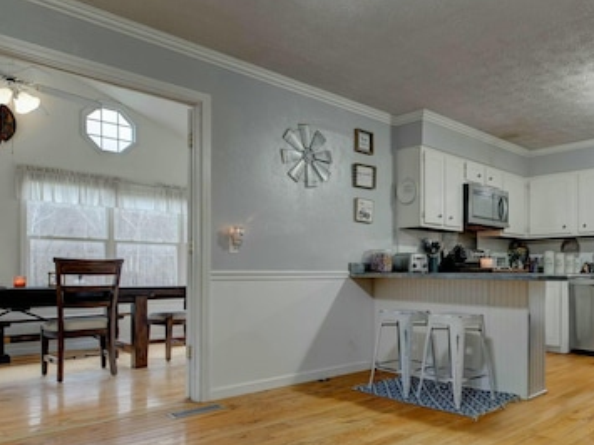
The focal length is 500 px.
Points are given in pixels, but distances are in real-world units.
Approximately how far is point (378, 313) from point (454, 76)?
7.02ft

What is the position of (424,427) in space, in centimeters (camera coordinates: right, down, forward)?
(73, 118, 272)

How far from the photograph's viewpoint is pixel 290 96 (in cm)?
423

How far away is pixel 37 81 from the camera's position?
630cm

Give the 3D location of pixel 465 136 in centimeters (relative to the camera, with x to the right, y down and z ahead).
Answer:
(182, -92, 524)

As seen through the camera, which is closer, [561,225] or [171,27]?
[171,27]

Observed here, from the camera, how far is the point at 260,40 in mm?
3575

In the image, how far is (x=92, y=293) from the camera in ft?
15.7

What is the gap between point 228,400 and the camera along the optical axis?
3553 mm

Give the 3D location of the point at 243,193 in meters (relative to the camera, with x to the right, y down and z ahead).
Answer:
(-0.37, -0.20, 3.89)

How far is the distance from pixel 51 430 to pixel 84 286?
6.20 feet

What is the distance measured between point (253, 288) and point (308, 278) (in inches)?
20.8

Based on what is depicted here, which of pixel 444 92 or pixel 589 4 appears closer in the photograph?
pixel 589 4

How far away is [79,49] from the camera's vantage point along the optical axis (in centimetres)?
331

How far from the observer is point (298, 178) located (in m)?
4.19

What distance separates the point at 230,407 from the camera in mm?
3381

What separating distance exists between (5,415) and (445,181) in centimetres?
397

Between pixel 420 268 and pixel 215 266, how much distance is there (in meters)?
1.66

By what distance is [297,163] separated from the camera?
4192mm

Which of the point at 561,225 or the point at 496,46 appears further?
the point at 561,225

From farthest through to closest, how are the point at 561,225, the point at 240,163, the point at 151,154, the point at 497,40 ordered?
the point at 151,154, the point at 561,225, the point at 240,163, the point at 497,40

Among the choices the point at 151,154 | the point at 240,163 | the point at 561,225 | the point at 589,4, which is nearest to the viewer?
the point at 589,4

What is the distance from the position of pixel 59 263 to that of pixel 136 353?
1060 millimetres
